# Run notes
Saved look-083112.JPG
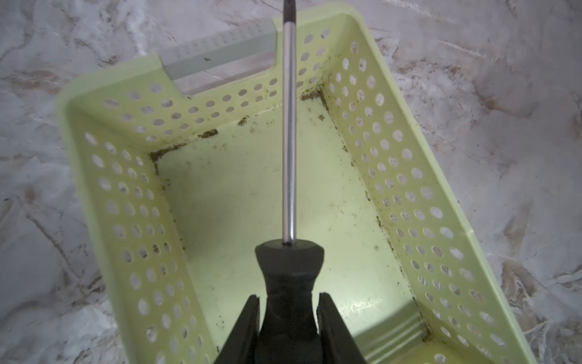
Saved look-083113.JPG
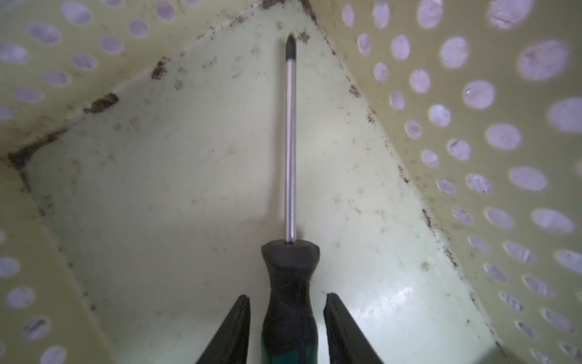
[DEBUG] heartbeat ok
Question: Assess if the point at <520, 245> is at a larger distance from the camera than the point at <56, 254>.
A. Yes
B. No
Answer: B

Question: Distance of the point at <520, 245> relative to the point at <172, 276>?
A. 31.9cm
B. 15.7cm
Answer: B

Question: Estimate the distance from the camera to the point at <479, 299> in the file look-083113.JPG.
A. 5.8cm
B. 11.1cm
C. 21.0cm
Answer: B

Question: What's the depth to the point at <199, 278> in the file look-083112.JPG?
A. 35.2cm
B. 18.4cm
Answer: B

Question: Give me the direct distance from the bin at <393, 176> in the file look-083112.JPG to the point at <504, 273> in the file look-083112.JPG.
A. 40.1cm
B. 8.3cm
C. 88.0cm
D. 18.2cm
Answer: D

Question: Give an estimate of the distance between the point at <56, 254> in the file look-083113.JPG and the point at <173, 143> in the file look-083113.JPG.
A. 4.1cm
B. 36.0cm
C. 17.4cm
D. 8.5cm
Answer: D

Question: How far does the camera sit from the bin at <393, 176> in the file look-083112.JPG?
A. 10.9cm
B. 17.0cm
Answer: B

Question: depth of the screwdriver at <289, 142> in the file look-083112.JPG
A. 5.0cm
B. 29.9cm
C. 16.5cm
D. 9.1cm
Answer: D

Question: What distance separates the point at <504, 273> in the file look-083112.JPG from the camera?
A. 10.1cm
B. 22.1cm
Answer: B

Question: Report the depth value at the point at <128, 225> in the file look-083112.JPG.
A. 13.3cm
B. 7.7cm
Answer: A

